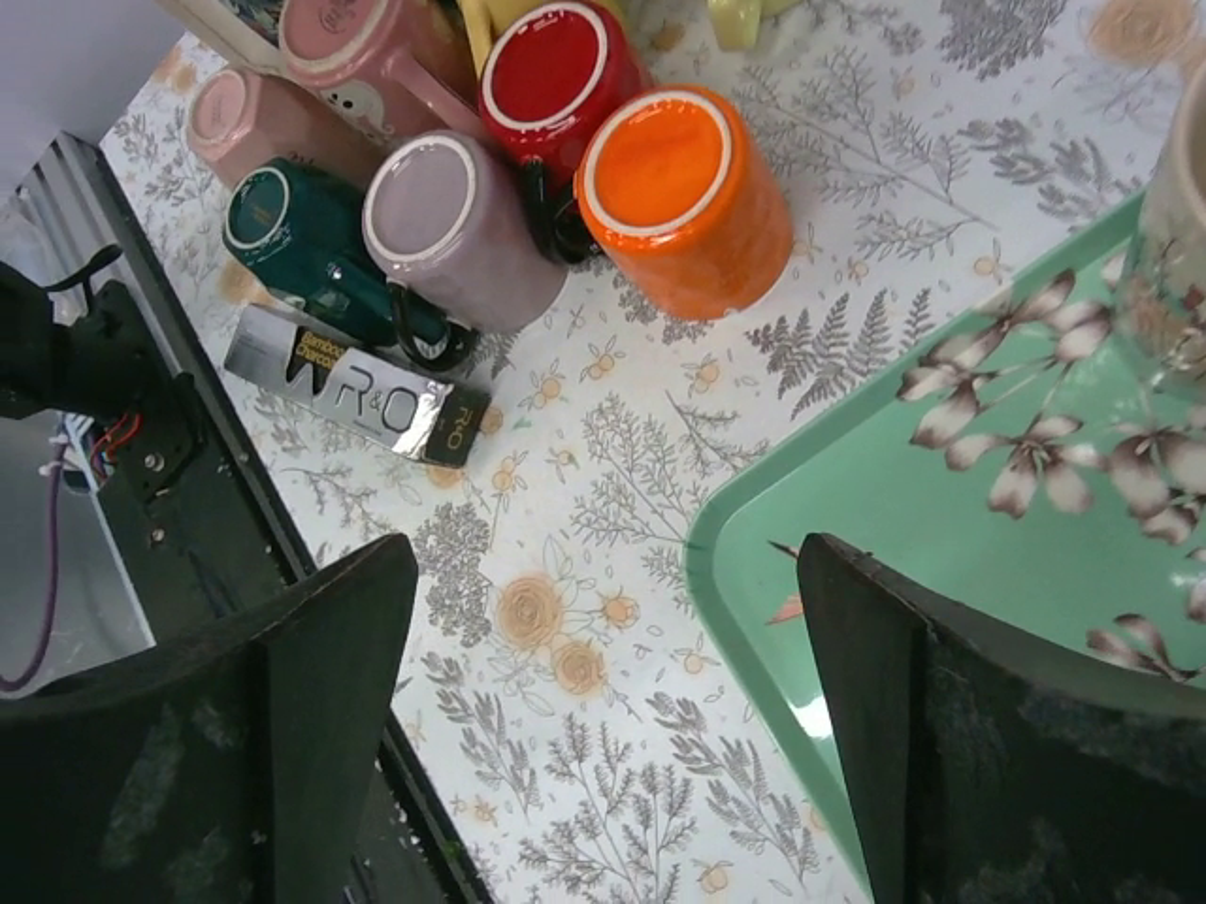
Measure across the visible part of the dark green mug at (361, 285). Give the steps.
Physical size: about 14.7 cm
Edges: (246, 177), (447, 367)
Apparent size = sqrt((447 - 246)^2 + (367 - 177)^2) = 277 px
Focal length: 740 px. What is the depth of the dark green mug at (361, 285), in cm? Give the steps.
Distance = focal length * physical size / apparent size = 740 * 14.7 / 277 = 39.3 cm
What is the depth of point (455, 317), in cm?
42.8
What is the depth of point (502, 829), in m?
0.396
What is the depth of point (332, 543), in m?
0.477
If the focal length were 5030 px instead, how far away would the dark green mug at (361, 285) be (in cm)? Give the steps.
Distance = focal length * physical size / apparent size = 5030 * 14.7 / 277 = 266.9 cm
